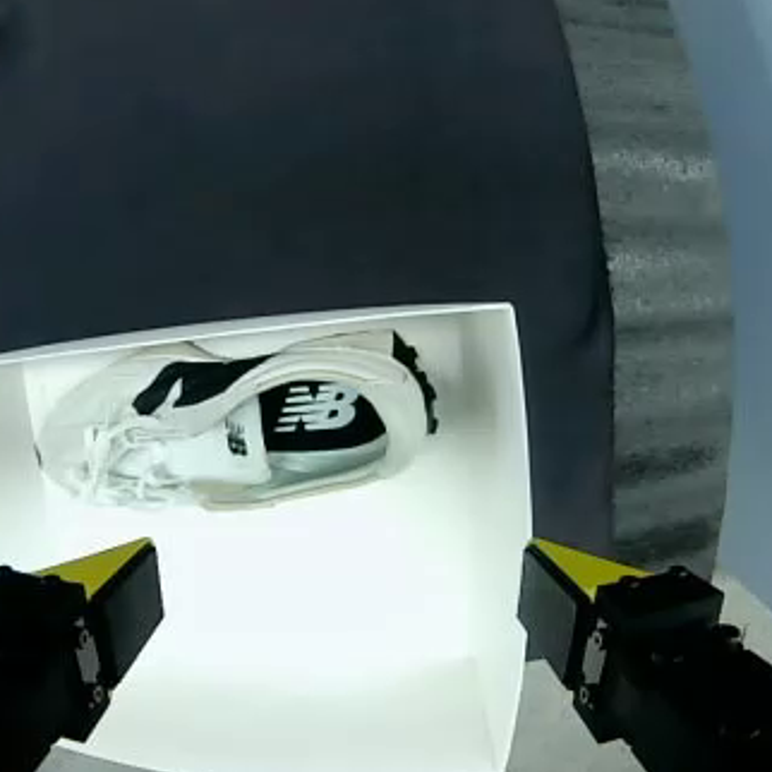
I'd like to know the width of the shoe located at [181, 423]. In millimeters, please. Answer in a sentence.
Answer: The physical width of the shoe located at [181, 423] comes out to 87 millimeters.
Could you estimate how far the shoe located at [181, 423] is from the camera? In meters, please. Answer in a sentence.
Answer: Seen from the camera, the shoe located at [181, 423] lies at a depth of 0.292 meters.
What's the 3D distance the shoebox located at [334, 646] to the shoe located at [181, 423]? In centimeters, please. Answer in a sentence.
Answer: Taking depth into account, the shoebox located at [334, 646] and the shoe located at [181, 423] are 23.9 centimeters apart.
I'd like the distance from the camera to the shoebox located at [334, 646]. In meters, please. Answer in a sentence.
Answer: The shoebox located at [334, 646] has a depth from the camera of 0.379 meters.
